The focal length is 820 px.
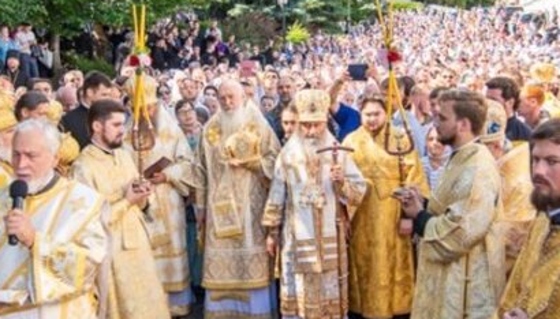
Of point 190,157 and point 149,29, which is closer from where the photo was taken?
point 190,157

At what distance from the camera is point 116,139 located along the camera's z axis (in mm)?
5214

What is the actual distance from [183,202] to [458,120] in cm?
339

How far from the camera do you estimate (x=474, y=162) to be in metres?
4.45

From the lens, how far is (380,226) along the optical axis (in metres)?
6.69

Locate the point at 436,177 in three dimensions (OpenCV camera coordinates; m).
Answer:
(1.28, 0.15, 6.77)

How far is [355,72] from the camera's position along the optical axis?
8.71m

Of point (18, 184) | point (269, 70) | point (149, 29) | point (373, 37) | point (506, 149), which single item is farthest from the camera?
point (373, 37)

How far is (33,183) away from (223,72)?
11719 mm

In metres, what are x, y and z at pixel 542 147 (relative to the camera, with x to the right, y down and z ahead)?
(0.95, -0.04, 3.00)

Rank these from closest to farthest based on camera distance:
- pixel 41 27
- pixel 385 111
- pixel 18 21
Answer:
pixel 385 111 → pixel 18 21 → pixel 41 27

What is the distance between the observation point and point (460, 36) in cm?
3883

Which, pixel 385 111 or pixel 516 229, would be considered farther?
pixel 385 111

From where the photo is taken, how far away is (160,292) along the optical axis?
531 centimetres

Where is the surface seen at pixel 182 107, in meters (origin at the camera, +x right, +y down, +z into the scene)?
(-1.00, -0.54, 8.29)

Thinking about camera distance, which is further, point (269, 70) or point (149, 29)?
point (149, 29)

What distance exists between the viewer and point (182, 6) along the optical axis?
2543cm

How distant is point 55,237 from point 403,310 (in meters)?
3.87

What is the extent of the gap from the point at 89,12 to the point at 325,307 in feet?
50.7

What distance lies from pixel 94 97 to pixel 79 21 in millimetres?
13972

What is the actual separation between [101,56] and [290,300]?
19.7 metres

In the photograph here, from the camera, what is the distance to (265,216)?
21.4ft

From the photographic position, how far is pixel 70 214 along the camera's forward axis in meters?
3.77
